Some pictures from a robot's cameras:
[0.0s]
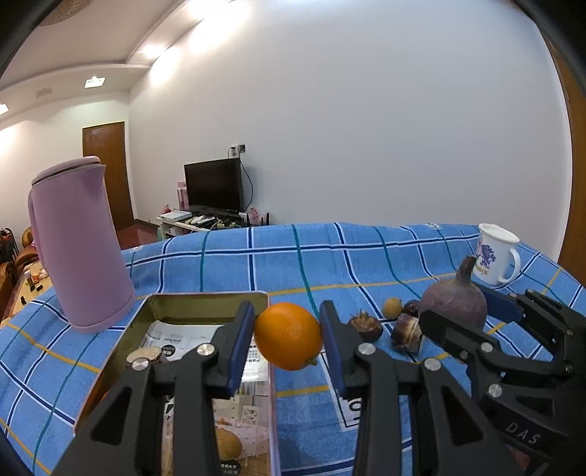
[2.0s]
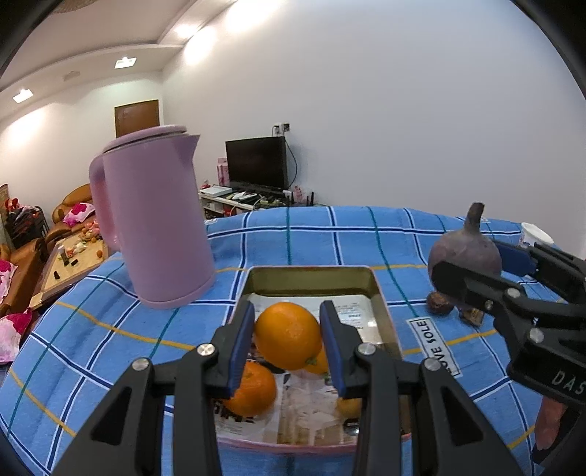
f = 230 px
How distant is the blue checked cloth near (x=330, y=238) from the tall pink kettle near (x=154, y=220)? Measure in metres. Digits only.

0.3

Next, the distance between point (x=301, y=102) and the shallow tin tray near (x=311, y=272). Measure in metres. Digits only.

1.7

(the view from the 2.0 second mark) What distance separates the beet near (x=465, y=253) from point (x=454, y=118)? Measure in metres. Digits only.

1.4

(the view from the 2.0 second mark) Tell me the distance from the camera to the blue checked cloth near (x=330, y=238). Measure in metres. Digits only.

0.4

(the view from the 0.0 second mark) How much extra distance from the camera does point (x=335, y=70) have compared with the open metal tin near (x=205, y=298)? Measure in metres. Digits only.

0.8

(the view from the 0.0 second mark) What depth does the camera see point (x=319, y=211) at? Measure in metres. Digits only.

1.5

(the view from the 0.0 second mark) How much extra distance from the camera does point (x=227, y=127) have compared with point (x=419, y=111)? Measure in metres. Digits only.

0.8

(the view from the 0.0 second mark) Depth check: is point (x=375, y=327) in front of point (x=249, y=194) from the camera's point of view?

Yes.

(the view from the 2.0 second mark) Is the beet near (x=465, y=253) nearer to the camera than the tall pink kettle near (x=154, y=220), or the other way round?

beet

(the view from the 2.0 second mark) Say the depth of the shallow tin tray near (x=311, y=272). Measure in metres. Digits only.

0.3

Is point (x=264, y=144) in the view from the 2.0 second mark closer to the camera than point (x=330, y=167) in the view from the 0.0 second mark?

No.

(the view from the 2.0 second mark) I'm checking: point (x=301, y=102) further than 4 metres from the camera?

No.

